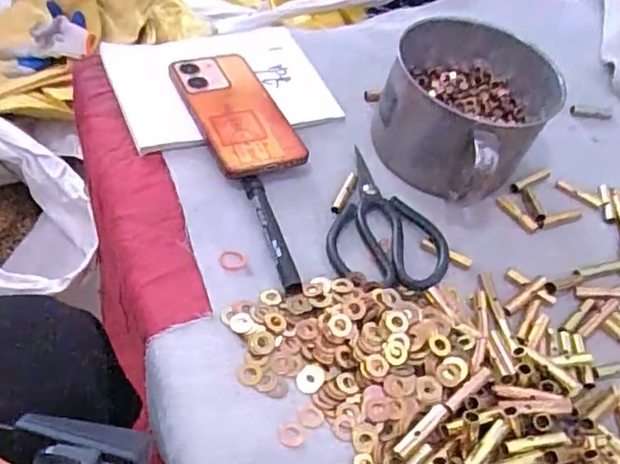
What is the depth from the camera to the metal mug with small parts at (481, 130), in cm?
53.8
